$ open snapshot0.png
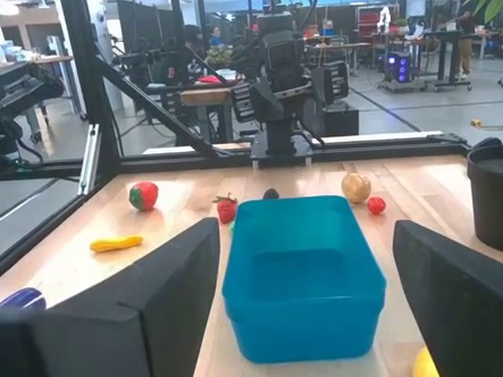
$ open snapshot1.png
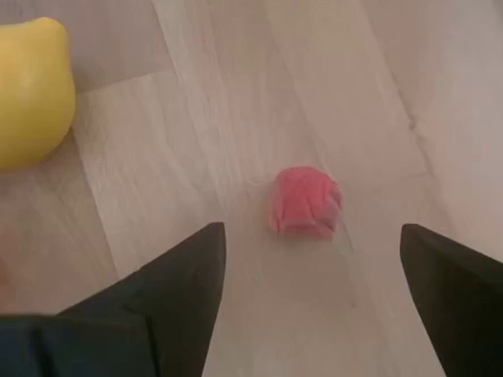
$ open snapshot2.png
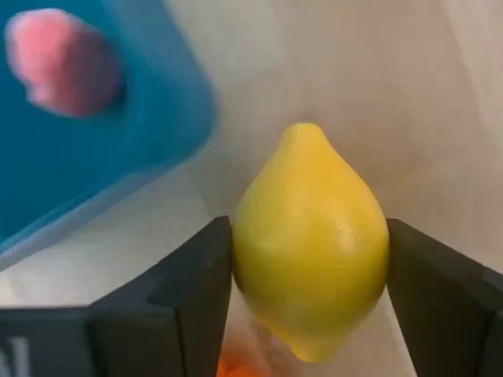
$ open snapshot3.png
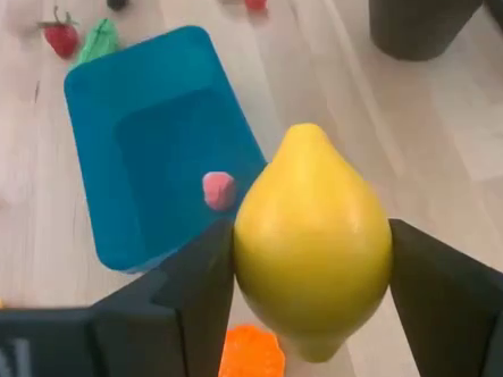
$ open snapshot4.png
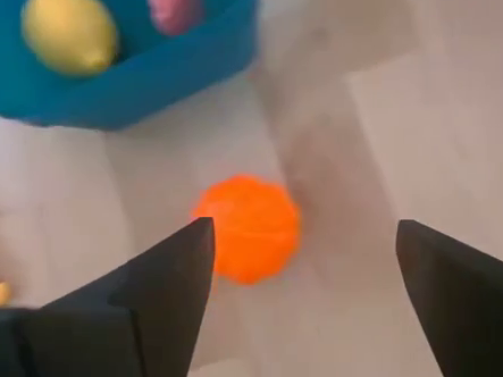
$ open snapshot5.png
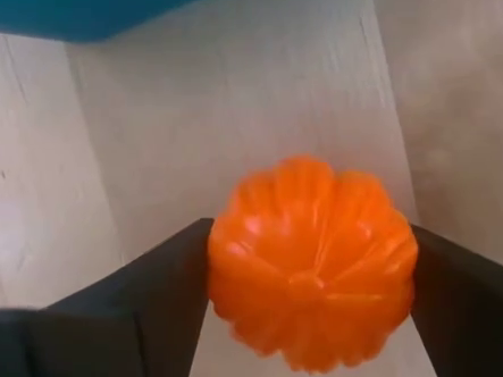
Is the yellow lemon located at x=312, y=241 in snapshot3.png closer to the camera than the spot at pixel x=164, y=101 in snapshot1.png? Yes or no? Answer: yes
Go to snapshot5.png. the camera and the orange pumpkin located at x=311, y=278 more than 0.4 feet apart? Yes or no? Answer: no
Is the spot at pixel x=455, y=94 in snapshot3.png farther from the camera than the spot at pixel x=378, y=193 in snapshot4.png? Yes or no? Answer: yes
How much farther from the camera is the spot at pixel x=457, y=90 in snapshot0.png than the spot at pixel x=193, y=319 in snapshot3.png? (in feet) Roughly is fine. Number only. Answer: 16
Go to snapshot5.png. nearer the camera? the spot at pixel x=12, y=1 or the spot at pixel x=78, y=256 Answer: spot at pixel x=12, y=1
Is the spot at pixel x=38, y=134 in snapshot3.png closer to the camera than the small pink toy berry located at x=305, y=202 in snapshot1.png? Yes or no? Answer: no
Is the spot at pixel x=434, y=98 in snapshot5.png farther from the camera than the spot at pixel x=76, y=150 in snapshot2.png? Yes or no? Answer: no
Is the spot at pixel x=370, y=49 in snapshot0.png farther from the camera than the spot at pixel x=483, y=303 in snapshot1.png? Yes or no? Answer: yes
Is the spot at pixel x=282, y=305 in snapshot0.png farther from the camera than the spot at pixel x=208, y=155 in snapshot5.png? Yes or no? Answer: yes
